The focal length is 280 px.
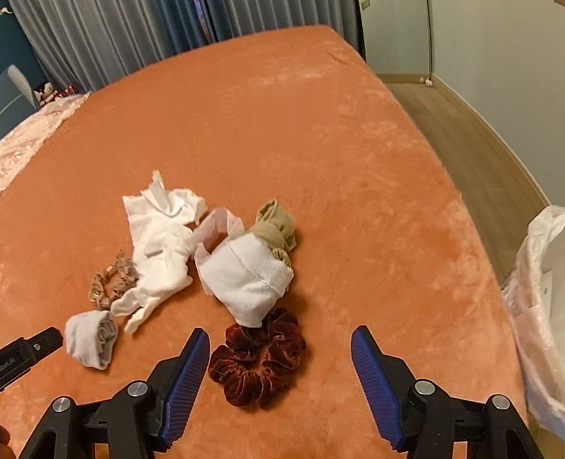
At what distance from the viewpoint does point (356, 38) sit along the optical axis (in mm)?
1522

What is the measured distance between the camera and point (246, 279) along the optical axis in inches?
8.25

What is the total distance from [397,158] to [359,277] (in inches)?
7.68

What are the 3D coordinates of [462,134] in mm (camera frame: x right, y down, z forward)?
(935, -531, 1187)

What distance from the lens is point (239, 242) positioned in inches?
8.71

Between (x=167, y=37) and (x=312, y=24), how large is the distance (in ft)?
3.15

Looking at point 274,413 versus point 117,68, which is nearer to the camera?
point 274,413

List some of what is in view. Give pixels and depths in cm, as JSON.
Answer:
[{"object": "tan sock", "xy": [277, 227], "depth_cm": 26.3}, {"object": "torn pale wrapper", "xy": [216, 227], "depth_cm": 29.4}, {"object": "crumpled white tissue", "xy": [157, 239], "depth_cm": 30.4}, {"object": "dark red velvet scrunchie", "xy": [258, 361], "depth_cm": 21.1}, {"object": "beige scrunchie", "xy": [111, 281], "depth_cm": 30.6}, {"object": "rolled white sock", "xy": [90, 338], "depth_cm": 22.2}]

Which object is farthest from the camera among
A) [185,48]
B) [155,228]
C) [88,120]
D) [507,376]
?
[185,48]

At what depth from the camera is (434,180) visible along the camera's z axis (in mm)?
321

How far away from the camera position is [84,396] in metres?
0.21

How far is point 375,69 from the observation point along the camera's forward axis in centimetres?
168.2

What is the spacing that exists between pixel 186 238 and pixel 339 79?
19.78 inches

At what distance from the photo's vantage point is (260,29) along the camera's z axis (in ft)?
4.93

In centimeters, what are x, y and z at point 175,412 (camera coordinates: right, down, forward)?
(-3.2, 5.3, 6.4)

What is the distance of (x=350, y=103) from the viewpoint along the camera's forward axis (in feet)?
1.55

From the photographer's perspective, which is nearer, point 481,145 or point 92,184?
point 92,184

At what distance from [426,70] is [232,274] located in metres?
2.16
